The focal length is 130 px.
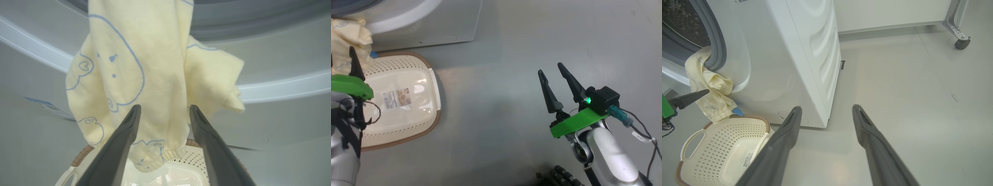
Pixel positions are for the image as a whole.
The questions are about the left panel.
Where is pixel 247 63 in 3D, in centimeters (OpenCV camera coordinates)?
(7.6, -2.4, 11.9)

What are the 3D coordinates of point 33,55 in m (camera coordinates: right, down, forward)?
(-0.121, -0.031, 0.110)

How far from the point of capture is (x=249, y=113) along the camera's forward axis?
17.1 centimetres

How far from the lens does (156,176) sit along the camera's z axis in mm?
275

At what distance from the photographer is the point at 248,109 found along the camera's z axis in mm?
160

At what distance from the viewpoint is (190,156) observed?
0.828 feet

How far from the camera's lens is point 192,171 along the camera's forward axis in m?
0.287

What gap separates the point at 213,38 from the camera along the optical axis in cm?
9.9

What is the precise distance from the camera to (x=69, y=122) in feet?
1.060

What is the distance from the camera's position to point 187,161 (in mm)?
272
